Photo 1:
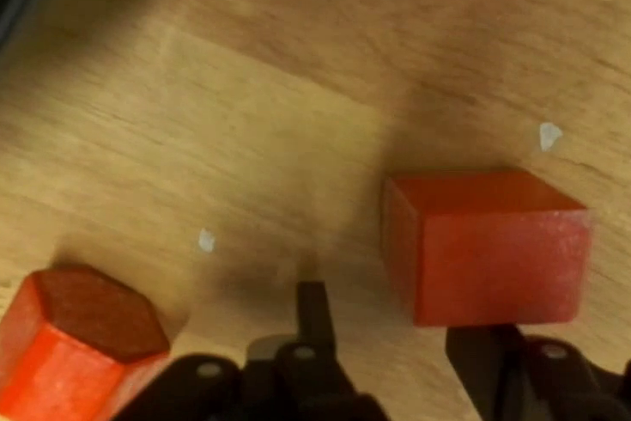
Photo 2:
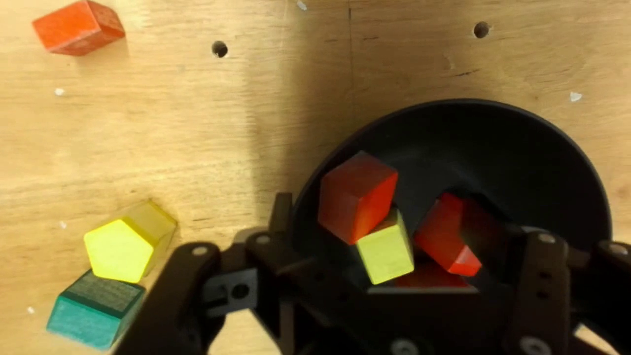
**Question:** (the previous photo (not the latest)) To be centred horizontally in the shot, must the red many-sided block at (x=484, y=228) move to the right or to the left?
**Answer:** Left

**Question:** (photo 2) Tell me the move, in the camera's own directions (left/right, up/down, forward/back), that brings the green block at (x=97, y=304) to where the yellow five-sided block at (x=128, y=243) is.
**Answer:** 0.029 meters right / 0.042 meters up / 0.019 meters back

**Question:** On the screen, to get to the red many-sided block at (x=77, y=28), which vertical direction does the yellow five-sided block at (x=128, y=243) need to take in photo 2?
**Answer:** Up

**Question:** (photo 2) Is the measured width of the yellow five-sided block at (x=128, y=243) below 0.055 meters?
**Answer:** Yes

